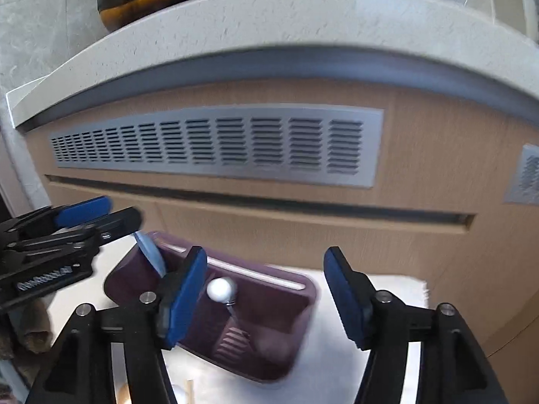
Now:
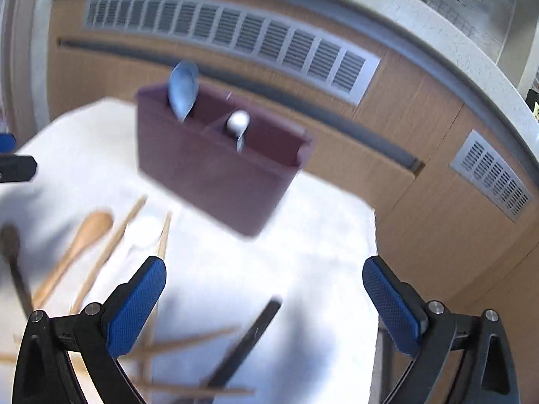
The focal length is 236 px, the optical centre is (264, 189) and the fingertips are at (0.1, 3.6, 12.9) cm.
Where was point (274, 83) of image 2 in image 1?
[257, 193]
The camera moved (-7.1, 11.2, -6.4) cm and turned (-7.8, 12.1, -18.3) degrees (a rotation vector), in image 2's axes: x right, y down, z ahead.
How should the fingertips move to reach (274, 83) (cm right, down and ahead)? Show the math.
Match in image 1: (257, 193)
Lens distortion: too large to triangulate
Depth by eye ≈ 31.8 cm
Right of the camera ≈ 1.4 cm
Down from the camera ≈ -15.4 cm
From the fingertips = (right, down, depth) - fingertips = (1.4, -15.4, 31.8) - (0.1, 3.6, 12.9) = (1.3, -19.0, 18.9) cm
If I closed now, would that point be between the fingertips? no
